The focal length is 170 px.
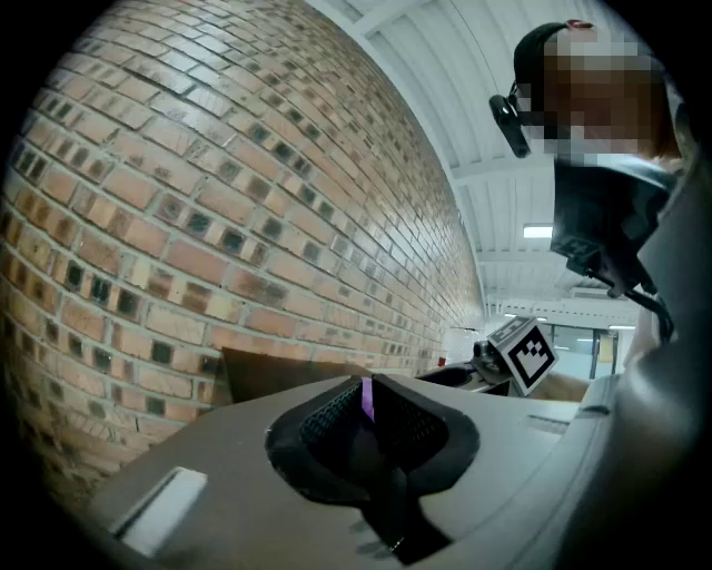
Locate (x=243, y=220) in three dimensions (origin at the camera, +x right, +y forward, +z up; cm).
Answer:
(-23.3, 27.9, 12.9)

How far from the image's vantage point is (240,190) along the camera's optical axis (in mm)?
267

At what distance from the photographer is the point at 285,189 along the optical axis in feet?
1.09

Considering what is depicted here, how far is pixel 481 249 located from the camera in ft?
8.37

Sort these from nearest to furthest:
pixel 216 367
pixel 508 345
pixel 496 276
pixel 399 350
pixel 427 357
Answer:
pixel 508 345 < pixel 216 367 < pixel 399 350 < pixel 427 357 < pixel 496 276

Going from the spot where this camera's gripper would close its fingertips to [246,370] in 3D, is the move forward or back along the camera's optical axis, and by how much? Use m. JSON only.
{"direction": "forward", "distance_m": 0.104}

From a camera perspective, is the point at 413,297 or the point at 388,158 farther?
the point at 413,297

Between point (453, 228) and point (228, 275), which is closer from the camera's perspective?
point (228, 275)

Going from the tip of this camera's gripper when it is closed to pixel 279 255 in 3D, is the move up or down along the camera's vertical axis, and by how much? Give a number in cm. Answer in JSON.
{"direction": "up", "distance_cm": 12.0}

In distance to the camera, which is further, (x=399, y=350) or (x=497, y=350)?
(x=399, y=350)

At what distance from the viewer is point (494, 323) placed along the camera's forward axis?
13.207 feet

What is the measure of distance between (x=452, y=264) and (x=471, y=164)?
1126 mm

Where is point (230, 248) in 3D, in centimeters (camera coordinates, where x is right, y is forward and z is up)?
(-24.9, 26.9, 7.1)

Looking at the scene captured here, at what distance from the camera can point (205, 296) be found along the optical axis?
0.791 feet

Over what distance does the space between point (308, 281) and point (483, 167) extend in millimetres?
1912

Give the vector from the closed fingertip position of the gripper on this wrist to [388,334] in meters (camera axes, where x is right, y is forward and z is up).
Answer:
(0.105, 0.549, -0.143)

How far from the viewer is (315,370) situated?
35.1cm

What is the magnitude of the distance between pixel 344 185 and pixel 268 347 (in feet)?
1.57

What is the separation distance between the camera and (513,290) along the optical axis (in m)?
3.21

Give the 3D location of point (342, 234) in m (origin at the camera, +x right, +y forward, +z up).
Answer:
(-0.053, 0.459, 0.146)

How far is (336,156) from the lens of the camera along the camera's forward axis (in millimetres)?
419

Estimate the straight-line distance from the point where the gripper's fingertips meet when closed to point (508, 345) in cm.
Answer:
15.4

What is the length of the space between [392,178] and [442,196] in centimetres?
67.4

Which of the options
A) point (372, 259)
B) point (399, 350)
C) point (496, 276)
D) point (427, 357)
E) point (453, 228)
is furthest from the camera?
point (496, 276)

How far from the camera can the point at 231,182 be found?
251 millimetres

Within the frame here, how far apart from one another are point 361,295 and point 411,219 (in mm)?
458

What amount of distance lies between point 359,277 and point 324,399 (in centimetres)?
45.3
